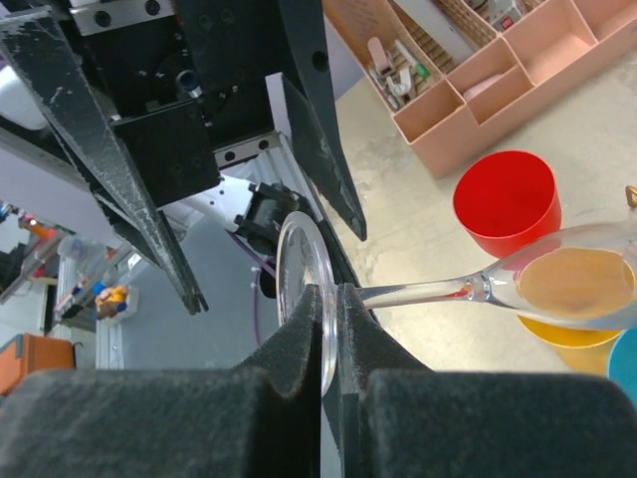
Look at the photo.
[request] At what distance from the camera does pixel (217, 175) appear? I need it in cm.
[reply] 23.3
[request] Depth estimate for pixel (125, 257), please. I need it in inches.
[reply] 40.5
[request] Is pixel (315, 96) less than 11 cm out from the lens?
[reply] no
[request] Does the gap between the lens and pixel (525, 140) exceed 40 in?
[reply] no
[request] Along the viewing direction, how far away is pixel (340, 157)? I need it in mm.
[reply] 195
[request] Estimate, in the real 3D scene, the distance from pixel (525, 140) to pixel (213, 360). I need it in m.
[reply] 0.565
